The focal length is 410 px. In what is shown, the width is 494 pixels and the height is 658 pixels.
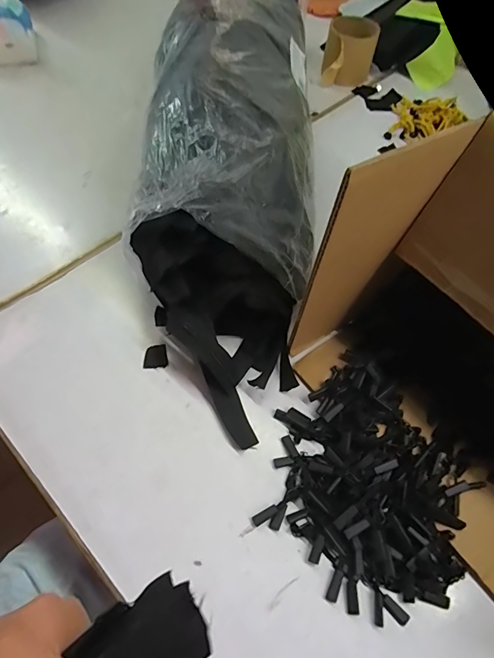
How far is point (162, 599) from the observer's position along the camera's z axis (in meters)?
0.181

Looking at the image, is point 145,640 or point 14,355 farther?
point 14,355

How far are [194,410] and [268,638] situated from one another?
0.654 feet

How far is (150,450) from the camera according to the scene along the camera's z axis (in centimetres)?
39.1

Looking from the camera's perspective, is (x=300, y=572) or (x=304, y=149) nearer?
(x=300, y=572)

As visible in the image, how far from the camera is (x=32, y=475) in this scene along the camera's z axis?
1.234 ft

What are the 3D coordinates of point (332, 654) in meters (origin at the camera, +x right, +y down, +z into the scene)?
(0.068, 0.257, 0.325)

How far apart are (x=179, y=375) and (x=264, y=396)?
0.093 metres

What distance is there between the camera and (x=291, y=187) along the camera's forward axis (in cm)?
43.2

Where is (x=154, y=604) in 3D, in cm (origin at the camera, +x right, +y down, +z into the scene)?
(-4.0, 12.1, 18.0)

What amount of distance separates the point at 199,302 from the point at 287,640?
309mm

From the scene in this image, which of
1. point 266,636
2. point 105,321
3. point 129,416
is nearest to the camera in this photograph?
point 266,636

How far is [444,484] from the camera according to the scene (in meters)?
0.378

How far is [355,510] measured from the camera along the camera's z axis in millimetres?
354

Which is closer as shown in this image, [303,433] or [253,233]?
[253,233]

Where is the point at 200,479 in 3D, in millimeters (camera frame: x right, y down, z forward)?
(-43, 140, 382)

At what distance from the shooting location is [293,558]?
35.5 cm

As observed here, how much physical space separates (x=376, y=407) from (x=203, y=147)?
0.305 meters

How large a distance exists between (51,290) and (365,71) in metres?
0.652

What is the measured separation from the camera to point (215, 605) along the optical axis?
1.094 ft

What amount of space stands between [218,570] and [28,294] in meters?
0.357

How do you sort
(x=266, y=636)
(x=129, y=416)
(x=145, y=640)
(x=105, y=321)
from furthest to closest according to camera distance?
(x=105, y=321) > (x=129, y=416) > (x=266, y=636) > (x=145, y=640)

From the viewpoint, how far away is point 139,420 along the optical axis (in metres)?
0.406
